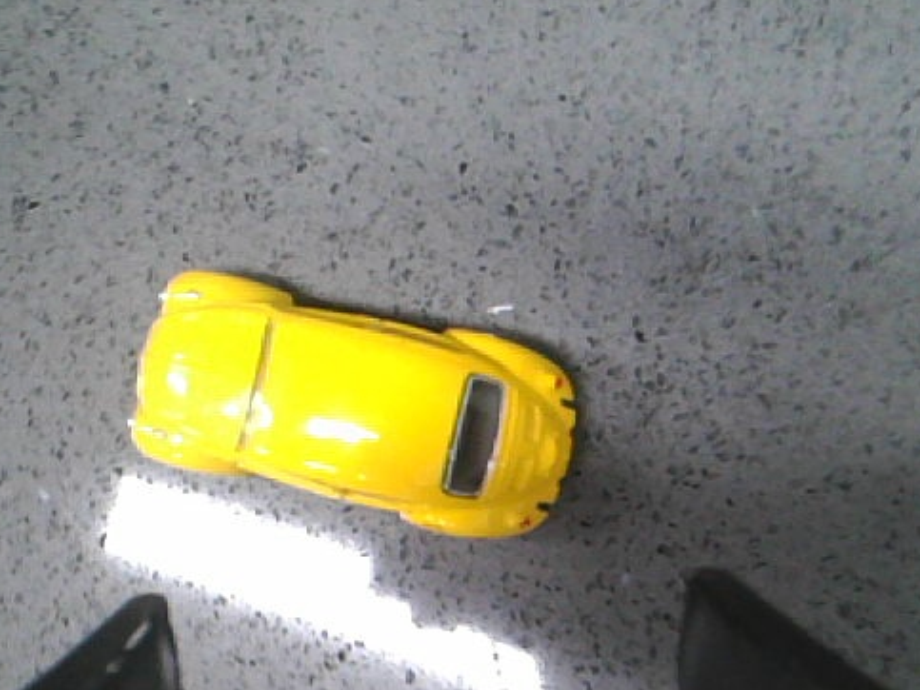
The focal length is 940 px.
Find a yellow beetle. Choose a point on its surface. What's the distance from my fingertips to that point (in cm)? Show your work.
Where the fingertips would meet: at (444, 654), depth ~ 11.7 cm
Yellow beetle: at (440, 429), depth ~ 19.9 cm
Ahead = object depth - fingertip depth = 19.9 - 11.7 = 8.2 cm
Right of the fingertips ~ 0.1 cm
Down from the fingertips ~ -2.5 cm
Straight-line distance = sqrt(ahead**2 + right**2 + down**2) = sqrt(8.2**2 + 0.1**2 + (-2.5)**2) = 8.6 cm
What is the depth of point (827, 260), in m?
0.222
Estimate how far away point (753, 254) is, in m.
0.225
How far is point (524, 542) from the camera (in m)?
0.229
